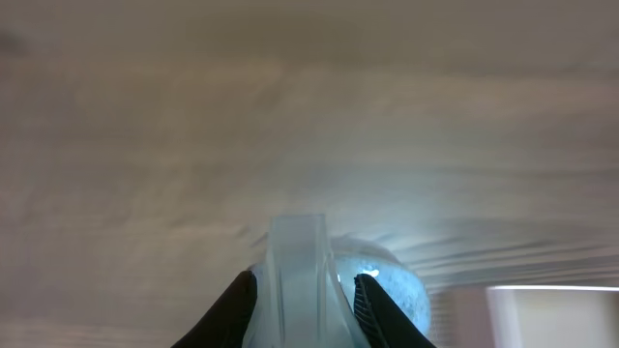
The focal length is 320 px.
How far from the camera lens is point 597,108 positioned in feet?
1.438

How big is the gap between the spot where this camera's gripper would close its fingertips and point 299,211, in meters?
0.292

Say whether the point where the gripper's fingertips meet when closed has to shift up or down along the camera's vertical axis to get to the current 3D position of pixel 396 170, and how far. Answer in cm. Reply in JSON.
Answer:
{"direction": "up", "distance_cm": 4.0}

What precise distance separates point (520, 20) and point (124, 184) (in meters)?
0.533

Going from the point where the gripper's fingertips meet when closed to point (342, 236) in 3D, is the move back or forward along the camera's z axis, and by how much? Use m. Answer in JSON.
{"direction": "forward", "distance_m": 0.282}

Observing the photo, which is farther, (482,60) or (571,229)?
(482,60)

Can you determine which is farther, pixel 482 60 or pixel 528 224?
pixel 482 60

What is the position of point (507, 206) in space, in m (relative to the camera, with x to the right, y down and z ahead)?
(0.245, 0.039, 0.390)

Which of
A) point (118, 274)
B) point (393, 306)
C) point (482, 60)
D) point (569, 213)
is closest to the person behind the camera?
point (393, 306)

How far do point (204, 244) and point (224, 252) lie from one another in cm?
2.7

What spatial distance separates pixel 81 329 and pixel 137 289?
0.224 feet

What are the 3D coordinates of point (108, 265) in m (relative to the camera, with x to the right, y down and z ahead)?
(-0.237, 0.106, 0.364)

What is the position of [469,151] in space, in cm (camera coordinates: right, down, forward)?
(21.0, -3.2, 41.6)

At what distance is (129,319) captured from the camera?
1.131 feet

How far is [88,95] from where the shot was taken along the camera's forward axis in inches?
17.42

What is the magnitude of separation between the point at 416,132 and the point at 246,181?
0.771 ft

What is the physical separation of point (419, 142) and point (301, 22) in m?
0.218

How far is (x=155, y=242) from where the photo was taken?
1.226ft

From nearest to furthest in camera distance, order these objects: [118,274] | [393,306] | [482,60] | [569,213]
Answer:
[393,306]
[118,274]
[569,213]
[482,60]

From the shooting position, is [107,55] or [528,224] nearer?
[528,224]

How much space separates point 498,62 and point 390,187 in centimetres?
25.1

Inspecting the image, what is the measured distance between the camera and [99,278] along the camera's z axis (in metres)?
0.359

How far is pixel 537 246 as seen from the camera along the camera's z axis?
374 millimetres

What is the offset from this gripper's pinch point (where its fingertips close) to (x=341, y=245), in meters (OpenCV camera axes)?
(0.037, 0.049, 0.278)

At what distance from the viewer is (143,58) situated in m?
0.462

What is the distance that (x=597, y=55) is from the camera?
428 mm

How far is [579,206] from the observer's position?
39.1 cm
